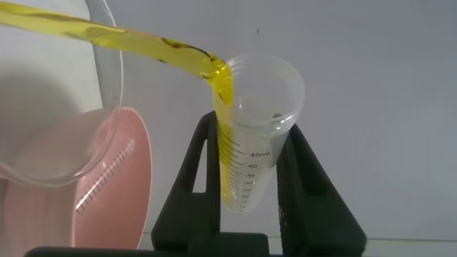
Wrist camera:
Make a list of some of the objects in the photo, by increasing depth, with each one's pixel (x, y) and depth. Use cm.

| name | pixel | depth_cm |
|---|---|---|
| clear glass bowl | [59, 117] | 21.9 |
| pink plastic bowl | [108, 207] | 24.8 |

